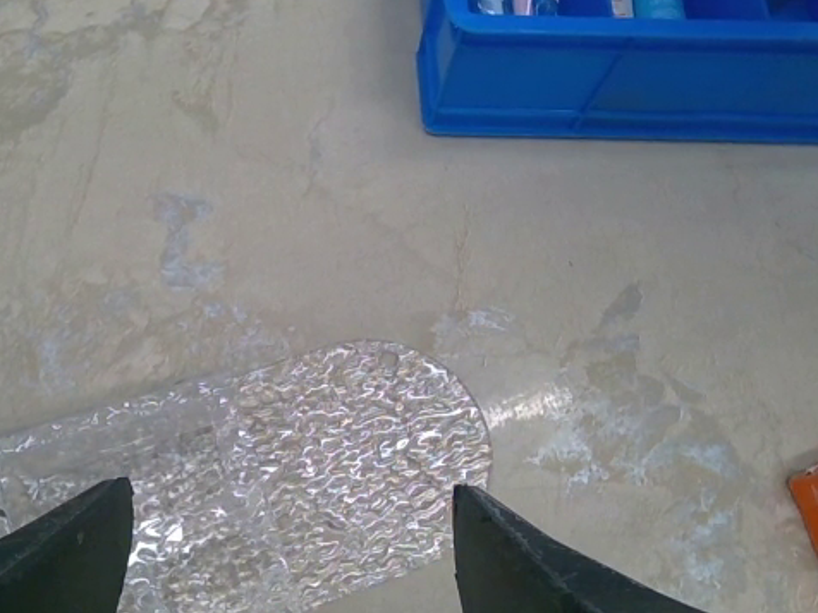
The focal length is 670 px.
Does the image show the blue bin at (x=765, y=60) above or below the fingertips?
Above
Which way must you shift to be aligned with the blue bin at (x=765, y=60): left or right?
Right
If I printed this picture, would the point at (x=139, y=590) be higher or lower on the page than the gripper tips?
Lower
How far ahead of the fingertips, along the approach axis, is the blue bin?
0.256 meters
